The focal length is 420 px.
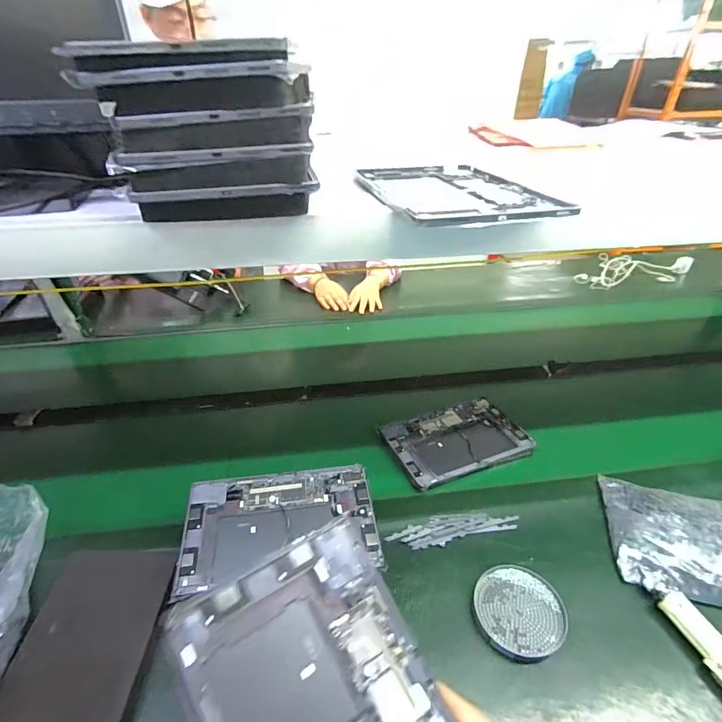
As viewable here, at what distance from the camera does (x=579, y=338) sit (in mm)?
1202

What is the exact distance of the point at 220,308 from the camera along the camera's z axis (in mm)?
1294

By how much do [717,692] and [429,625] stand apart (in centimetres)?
33.1

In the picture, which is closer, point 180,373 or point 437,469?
point 437,469

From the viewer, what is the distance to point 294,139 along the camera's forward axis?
1.251ft

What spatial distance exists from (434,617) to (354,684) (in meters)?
0.244

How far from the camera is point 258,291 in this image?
5.105ft

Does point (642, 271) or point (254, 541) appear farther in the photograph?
point (642, 271)

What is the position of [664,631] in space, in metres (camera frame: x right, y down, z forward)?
(0.388, 0.348, 0.519)

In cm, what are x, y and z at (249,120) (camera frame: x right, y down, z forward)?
(-9.4, -19.9, 37.0)

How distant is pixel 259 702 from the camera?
0.295 metres

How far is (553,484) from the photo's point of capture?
0.696 m

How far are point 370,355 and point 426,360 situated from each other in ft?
0.825

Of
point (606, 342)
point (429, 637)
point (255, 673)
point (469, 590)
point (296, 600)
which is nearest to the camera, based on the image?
point (255, 673)

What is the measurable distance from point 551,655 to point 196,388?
3.769 feet

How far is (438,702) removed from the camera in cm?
32.8

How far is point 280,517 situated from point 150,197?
1.331 feet

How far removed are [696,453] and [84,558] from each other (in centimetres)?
103.2

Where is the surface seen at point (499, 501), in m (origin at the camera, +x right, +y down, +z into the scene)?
(0.223, 0.229, 0.669)

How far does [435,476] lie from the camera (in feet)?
2.311

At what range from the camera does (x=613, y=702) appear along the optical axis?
1.499 ft

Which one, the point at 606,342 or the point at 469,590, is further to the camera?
the point at 606,342

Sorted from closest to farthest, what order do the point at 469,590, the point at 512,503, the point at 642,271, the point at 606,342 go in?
1. the point at 469,590
2. the point at 512,503
3. the point at 606,342
4. the point at 642,271
